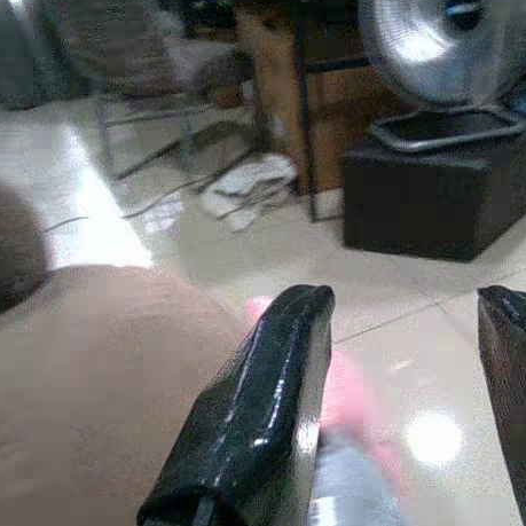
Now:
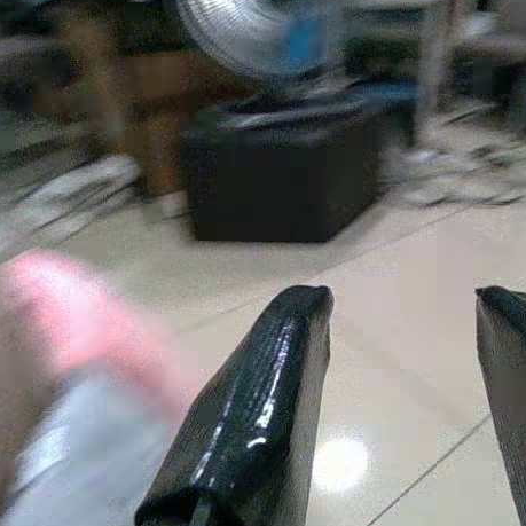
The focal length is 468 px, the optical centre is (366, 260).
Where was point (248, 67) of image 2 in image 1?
[420, 92]
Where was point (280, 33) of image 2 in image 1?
[455, 59]
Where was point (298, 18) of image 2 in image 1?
[474, 44]
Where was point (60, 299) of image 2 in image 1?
hidden
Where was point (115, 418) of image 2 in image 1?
[360, 487]
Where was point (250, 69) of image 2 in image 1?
[422, 94]
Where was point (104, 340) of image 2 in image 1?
[334, 400]
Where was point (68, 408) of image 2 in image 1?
[327, 473]
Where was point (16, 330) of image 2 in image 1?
hidden
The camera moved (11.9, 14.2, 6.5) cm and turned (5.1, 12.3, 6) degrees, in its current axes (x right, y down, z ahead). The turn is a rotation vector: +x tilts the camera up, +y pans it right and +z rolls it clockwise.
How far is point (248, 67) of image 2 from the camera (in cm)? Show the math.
Same point in image 1: (420, 92)
Lens distortion: small
Corrected for the turn = (420, 92) rotated by (-5.1, -12.3, -6) degrees = (304, 138)
Shift in y = 138 − 67 = 71 px
Pixels from centre = 138 − 260 = -122 px
Depth = (focal length × move down − pixels from centre × move ahead) / shift = (468 × 14.2 − (-122) × 6.5) / 71 = (6645.6 − (-793)) / 71 = 7438.6 / 71 = 104.8 cm
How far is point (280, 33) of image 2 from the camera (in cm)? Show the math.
Same point in image 1: (455, 59)
Lens distortion: small
Corrected for the turn = (455, 59) rotated by (-5.1, -12.3, -6) degrees = (334, 106)
Shift in y = 106 − 33 = 73 px
Pixels from centre = 106 − 260 = -154 px
Depth = (focal length × move down − pixels from centre × move ahead) / shift = (468 × 14.2 − (-154) × 6.5) / 73 = (6645.6 − (-1001)) / 73 = 7646.6 / 73 = 104.7 cm
